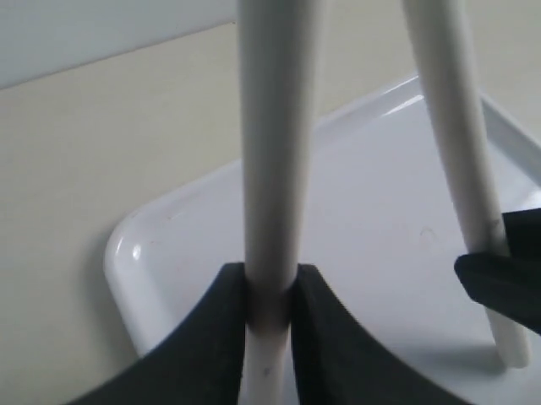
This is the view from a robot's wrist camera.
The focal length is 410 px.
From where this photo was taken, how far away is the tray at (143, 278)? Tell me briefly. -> 21.4 cm or so.
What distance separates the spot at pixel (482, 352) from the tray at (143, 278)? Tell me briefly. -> Just about 17.1 cm.
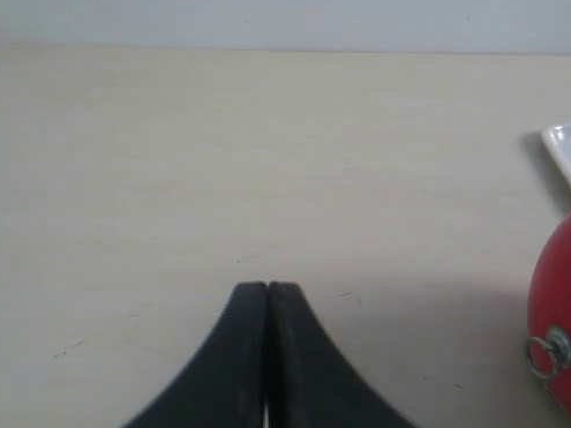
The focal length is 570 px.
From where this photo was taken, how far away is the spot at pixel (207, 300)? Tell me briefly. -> 35.5 cm or so.
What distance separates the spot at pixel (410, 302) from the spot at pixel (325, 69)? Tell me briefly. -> Just about 34.0 cm.
